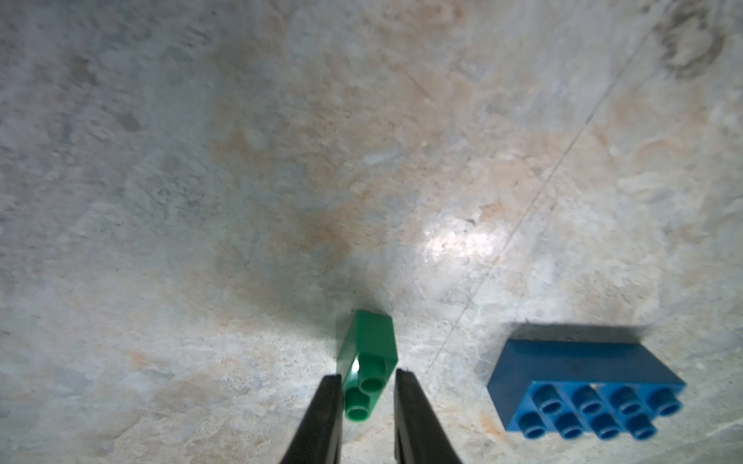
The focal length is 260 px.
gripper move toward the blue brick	3 inches to the right, 0 inches down, 0 inches forward.
